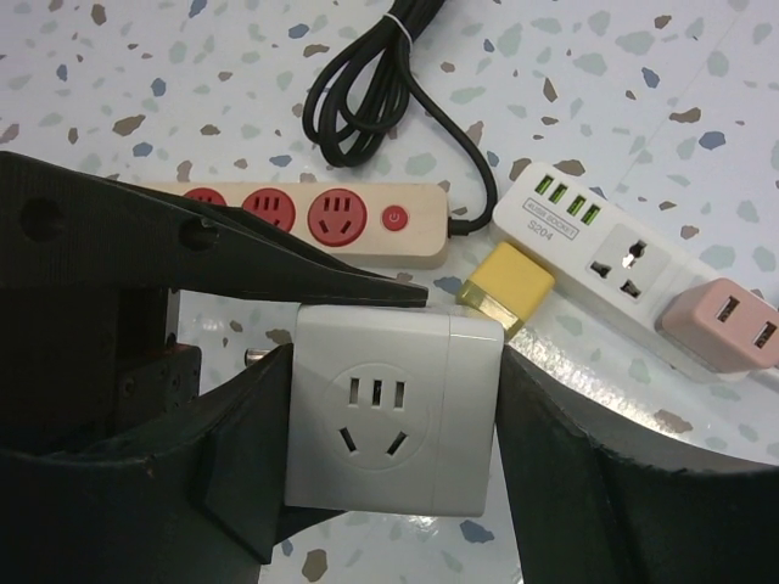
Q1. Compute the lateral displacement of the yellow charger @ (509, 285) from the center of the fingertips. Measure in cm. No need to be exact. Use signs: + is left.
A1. -6

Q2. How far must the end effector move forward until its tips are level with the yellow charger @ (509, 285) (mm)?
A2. 98

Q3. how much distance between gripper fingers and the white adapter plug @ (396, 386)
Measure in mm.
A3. 18

